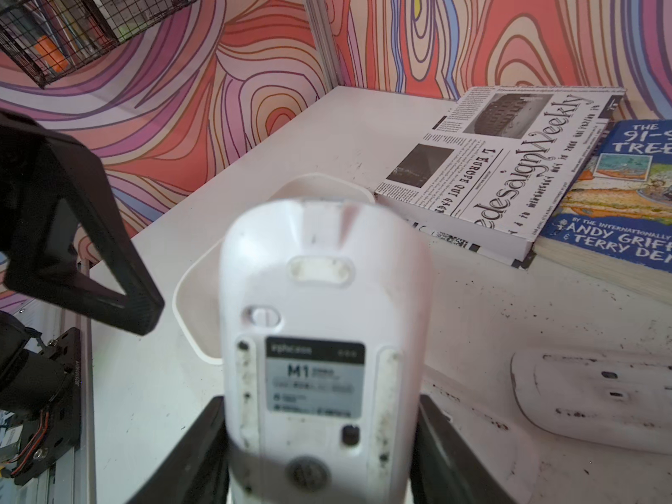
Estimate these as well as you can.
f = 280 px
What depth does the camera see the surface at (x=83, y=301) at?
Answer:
13.1 centimeters
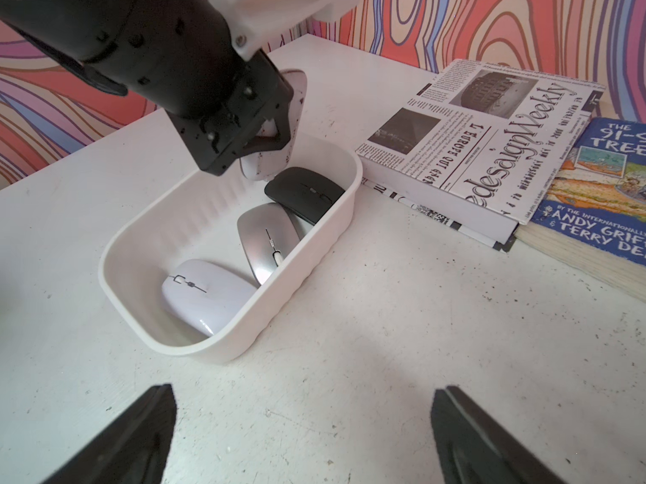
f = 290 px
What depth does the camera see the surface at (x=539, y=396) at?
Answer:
21.6 centimeters
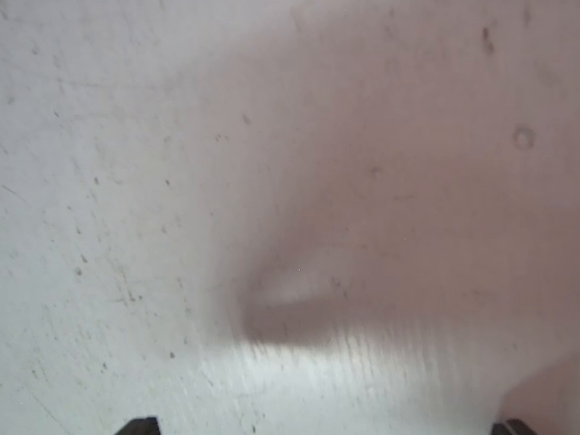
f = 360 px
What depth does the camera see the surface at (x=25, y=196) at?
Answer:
14.0 centimeters
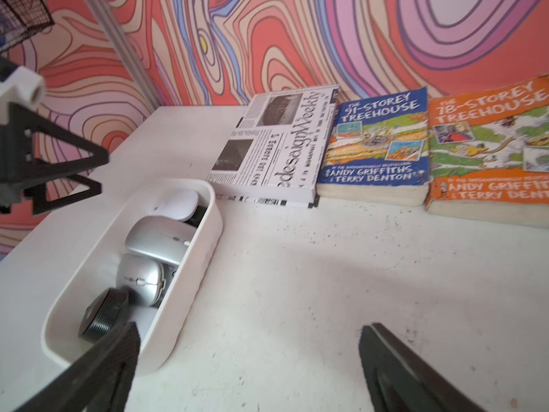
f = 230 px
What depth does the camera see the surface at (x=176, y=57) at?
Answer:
60.6 centimeters
